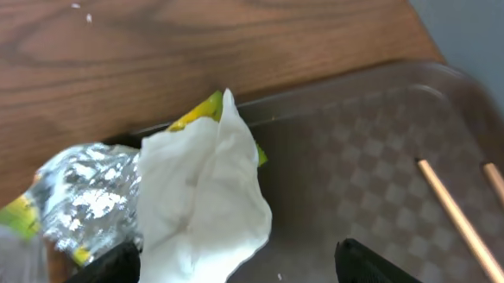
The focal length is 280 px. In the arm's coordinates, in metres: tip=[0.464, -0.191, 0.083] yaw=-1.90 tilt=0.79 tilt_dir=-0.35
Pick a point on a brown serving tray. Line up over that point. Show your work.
Brown serving tray: at (367, 172)
Spot straight below the gripper: (233, 254)
Offset right in the picture ≈ 0.091 m
Offset up in the picture ≈ 0.053 m
Picture right, in the arm's axes = (cos(yaw), sin(yaw)) = (cos(-1.90), sin(-1.90)) = (-0.323, -0.946)
Picture up, in the arm's axes = (-sin(yaw), cos(yaw)) = (0.946, -0.323)
Move = offset right × picture right + offset up × picture up = 0.091 × (-0.323, -0.946) + 0.053 × (0.946, -0.323) = (0.021, -0.103) m
Target = tip + move = (0.464, -0.191) + (0.021, -0.103) = (0.485, -0.294) m
Distance to move = √(0.021² + (-0.103)²) = 0.105 m
Lined up before moving (within 0.02 m)? 0.105 ≥ 0.02, so no
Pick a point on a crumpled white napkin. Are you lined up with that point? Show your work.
Crumpled white napkin: at (203, 207)
Spot straight below the gripper: (233, 254)
Offset right in the picture ≈ -0.017 m
Offset up in the picture ≈ 0.024 m
Picture right, in the arm's axes = (cos(yaw), sin(yaw)) = (cos(-1.90), sin(-1.90)) = (-0.323, -0.946)
Picture up, in the arm's axes = (-sin(yaw), cos(yaw)) = (0.946, -0.323)
Move = offset right × picture right + offset up × picture up = -0.017 × (-0.323, -0.946) + 0.024 × (0.946, -0.323) = (0.028, 0.008) m
Target = tip + move = (0.464, -0.191) + (0.028, 0.008) = (0.492, -0.183) m
Distance to move = √(0.028² + 0.008²) = 0.029 m
Lined up (within 0.02 m)? 0.029 ≥ 0.02, so no
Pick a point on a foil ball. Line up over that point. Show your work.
Foil ball: at (91, 194)
Spot straight below the gripper: (233, 254)
Offset right in the picture ≈ -0.066 m
Offset up in the picture ≈ 0.025 m
Picture right, in the arm's axes = (cos(yaw), sin(yaw)) = (cos(-1.90), sin(-1.90)) = (-0.323, -0.946)
Picture up, in the arm's axes = (-sin(yaw), cos(yaw)) = (0.946, -0.323)
Move = offset right × picture right + offset up × picture up = -0.066 × (-0.323, -0.946) + 0.025 × (0.946, -0.323) = (0.045, 0.054) m
Target = tip + move = (0.464, -0.191) + (0.045, 0.054) = (0.509, -0.137) m
Distance to move = √(0.045² + 0.054²) = 0.070 m
Lined up before moving (within 0.02 m)? 0.070 ≥ 0.02, so no
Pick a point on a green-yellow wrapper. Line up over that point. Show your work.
Green-yellow wrapper: at (206, 109)
Spot straight below the gripper: (233, 254)
Offset right in the picture ≈ -0.017 m
Offset up in the picture ≈ 0.085 m
Picture right, in the arm's axes = (cos(yaw), sin(yaw)) = (cos(-1.90), sin(-1.90)) = (-0.323, -0.946)
Picture up, in the arm's axes = (-sin(yaw), cos(yaw)) = (0.946, -0.323)
Move = offset right × picture right + offset up × picture up = -0.017 × (-0.323, -0.946) + 0.085 × (0.946, -0.323) = (0.086, -0.011) m
Target = tip + move = (0.464, -0.191) + (0.086, -0.011) = (0.550, -0.202) m
Distance to move = √(0.086² + (-0.011)²) = 0.087 m
Lined up before moving (within 0.02 m)? 0.087 ≥ 0.02, so no
